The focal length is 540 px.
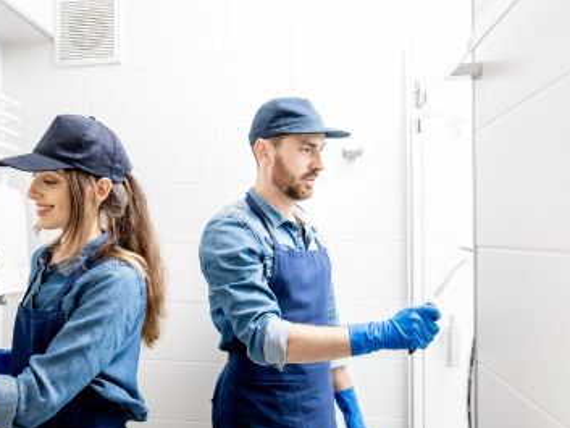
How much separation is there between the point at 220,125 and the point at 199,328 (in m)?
0.76

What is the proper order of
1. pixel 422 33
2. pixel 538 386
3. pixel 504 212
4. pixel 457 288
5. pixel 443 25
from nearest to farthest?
pixel 538 386, pixel 504 212, pixel 457 288, pixel 443 25, pixel 422 33

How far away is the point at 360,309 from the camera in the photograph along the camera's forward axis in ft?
6.38

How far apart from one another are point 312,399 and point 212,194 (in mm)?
871

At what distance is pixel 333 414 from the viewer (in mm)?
1499

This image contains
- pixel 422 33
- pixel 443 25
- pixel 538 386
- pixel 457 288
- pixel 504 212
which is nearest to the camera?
pixel 538 386

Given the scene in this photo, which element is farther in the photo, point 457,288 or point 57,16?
point 57,16

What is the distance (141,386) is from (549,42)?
1.73 m

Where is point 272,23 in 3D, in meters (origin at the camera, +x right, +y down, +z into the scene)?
(-0.06, -0.68, 2.01)

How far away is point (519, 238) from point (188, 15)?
5.35ft

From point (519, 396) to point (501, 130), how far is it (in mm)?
371

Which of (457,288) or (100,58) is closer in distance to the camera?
(457,288)

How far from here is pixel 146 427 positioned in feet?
6.35

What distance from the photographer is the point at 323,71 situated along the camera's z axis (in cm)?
200

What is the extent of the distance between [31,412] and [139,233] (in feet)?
1.58

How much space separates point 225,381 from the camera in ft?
4.80

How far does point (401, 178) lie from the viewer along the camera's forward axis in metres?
1.98

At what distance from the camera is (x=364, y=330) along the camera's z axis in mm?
1296

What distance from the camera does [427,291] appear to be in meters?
1.63

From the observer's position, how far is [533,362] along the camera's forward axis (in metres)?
0.72

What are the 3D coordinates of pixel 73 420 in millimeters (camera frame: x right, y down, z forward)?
(-431, 422, 1031)

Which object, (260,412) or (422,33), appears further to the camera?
(422,33)

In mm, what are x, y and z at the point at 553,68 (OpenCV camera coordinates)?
(293, -160, 672)
